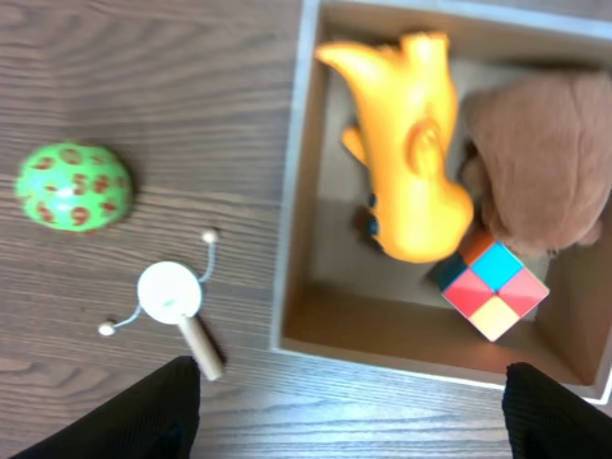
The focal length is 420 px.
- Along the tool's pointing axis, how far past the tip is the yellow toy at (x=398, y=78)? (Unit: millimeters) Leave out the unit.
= 166
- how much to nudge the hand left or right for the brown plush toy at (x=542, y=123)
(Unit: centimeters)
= right: 9.9
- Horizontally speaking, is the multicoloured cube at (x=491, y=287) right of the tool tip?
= yes
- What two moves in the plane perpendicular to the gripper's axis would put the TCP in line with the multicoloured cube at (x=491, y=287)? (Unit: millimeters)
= right: 87 / down: 76
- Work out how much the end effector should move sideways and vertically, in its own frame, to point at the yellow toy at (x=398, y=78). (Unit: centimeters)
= right: 2.3 / up: 4.8
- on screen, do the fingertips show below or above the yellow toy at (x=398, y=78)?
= below
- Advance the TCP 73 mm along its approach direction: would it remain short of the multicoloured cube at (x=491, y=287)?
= yes
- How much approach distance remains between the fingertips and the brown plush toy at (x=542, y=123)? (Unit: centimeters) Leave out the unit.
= 15.0
